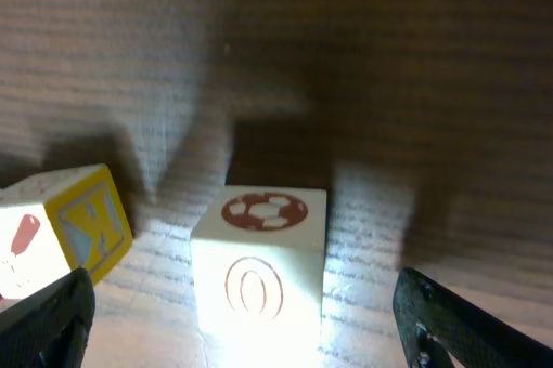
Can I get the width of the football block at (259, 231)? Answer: 1.2 inches or so.
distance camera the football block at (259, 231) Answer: Around 3.2 inches.
